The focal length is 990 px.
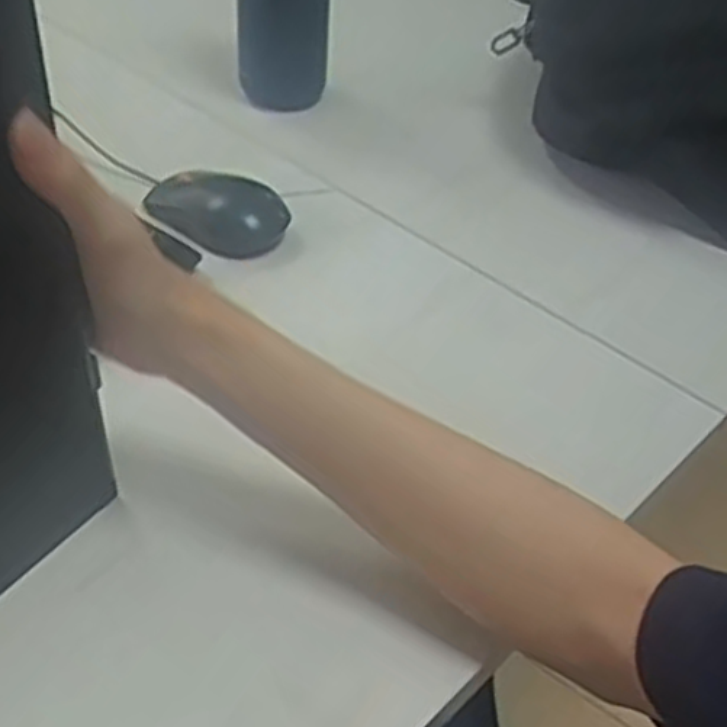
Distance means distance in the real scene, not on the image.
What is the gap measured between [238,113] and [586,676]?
1.845 ft

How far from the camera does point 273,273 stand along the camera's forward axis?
69.6 centimetres

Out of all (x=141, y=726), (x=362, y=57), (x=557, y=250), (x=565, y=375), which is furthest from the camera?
(x=362, y=57)

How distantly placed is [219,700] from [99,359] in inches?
6.68

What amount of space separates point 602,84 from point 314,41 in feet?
0.775

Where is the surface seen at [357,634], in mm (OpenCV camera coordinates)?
(-3, 132, 474)

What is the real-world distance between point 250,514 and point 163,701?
11.1 centimetres

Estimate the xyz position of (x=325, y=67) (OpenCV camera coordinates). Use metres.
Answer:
(-0.031, -0.241, 0.845)

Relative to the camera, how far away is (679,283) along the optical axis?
73.2 cm

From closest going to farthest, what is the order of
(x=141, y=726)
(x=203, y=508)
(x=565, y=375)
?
1. (x=141, y=726)
2. (x=203, y=508)
3. (x=565, y=375)

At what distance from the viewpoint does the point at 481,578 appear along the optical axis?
1.457 feet

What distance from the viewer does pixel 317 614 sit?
0.479m

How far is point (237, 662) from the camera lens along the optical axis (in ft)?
1.514

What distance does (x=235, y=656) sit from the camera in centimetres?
46.3

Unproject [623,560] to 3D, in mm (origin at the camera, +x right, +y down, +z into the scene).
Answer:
(116, 88, 434)

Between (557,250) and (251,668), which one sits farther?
(557,250)

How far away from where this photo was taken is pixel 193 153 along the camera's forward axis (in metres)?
0.804

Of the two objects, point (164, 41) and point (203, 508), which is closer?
point (203, 508)

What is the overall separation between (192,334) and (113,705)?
0.574 feet

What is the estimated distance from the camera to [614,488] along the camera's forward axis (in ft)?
2.069

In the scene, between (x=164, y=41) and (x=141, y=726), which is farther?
(x=164, y=41)

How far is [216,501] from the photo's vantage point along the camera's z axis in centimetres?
53.1

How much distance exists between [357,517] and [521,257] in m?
0.309
